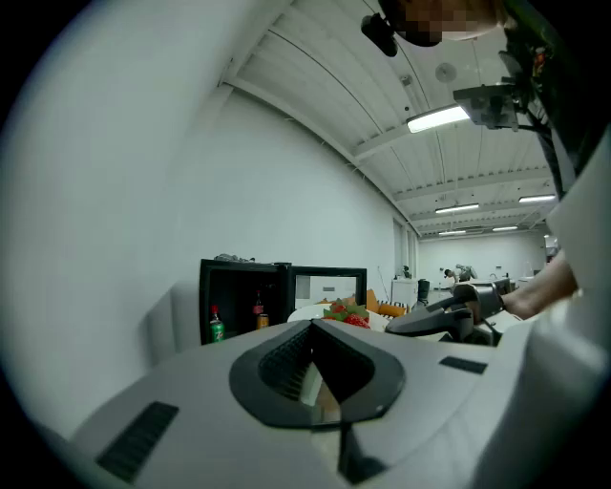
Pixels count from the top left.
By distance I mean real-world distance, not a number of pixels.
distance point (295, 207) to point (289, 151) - 0.65 meters
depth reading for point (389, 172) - 2.39 meters
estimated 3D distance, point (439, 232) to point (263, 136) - 6.15 meters
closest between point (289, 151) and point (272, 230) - point (272, 230)
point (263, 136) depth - 1.20 meters
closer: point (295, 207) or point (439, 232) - point (295, 207)
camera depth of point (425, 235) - 4.64 meters
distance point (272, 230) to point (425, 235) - 5.94 meters
